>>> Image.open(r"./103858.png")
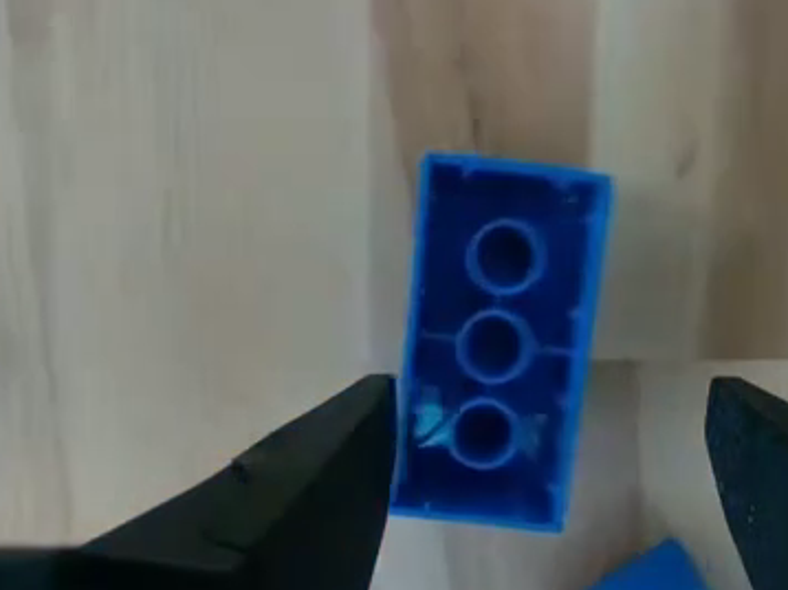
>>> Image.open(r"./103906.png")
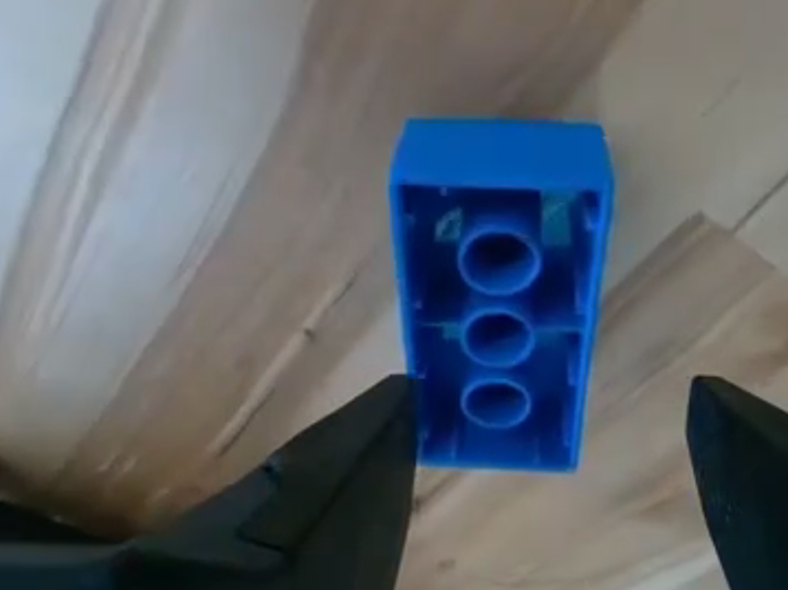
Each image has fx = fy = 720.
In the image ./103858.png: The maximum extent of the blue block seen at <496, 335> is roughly 6 cm.
